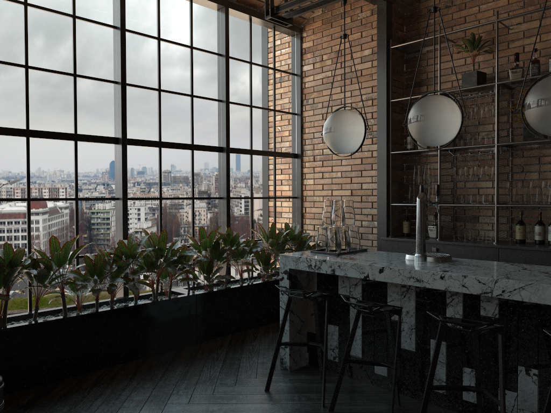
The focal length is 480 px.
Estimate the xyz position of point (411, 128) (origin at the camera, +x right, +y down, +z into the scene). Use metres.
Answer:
(0.90, -0.51, 3.15)

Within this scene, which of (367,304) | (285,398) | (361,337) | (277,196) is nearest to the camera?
(367,304)

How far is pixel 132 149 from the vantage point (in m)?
4.53

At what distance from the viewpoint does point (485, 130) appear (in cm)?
489

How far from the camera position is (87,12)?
166 inches

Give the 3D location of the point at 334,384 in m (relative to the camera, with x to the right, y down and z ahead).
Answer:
(0.42, 1.28, 3.41)

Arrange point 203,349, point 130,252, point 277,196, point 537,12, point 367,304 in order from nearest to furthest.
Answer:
point 367,304
point 130,252
point 203,349
point 537,12
point 277,196

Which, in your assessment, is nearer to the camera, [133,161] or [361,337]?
[361,337]

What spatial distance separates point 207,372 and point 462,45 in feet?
13.5

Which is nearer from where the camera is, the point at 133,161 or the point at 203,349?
the point at 203,349

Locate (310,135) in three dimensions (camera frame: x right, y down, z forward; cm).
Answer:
(44, -90, 602)

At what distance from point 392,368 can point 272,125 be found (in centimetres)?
355

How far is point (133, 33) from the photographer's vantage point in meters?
4.52

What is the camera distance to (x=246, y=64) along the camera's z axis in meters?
5.53

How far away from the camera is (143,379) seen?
352 cm

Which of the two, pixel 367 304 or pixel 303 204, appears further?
pixel 303 204

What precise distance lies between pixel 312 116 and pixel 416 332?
3.49m

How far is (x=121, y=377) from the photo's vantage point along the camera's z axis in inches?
140

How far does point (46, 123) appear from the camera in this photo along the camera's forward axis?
3977mm

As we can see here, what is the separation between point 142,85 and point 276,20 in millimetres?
1433

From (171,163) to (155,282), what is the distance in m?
1.20

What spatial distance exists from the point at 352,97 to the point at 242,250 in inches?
88.6

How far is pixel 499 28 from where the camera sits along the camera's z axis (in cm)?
477
